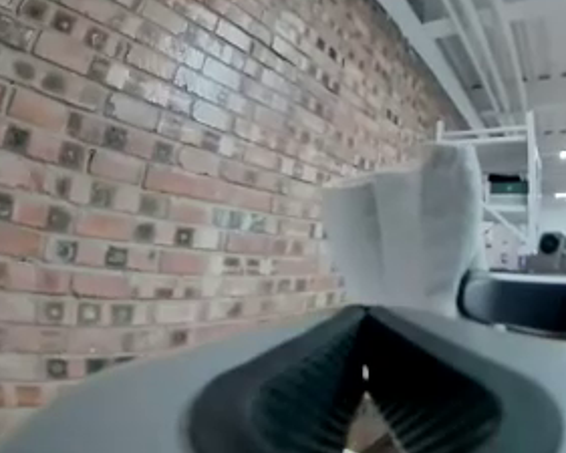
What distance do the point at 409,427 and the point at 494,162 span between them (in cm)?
211.2

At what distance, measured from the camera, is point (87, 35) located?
509 millimetres

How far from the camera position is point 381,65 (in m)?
1.226

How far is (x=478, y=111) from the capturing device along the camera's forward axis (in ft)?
8.146

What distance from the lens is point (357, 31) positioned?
107.8cm

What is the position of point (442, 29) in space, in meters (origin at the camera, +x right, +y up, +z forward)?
(0.941, 1.182, 1.402)

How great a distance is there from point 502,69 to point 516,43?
24.0cm

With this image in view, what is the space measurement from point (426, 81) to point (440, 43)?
0.551 m

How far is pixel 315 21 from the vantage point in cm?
91.2

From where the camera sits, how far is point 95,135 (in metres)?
0.571

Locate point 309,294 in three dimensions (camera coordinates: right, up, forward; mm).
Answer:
(85, -234, 1043)

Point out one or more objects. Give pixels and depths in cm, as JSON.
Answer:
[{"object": "cloth", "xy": [407, 230], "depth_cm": 14.3}]

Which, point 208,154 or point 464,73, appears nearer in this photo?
point 208,154

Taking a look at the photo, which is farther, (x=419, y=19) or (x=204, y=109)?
(x=419, y=19)

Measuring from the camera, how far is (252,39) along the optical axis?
0.770 m

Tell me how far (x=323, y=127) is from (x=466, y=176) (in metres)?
0.951

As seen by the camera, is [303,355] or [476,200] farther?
[476,200]

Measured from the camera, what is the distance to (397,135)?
1.377m
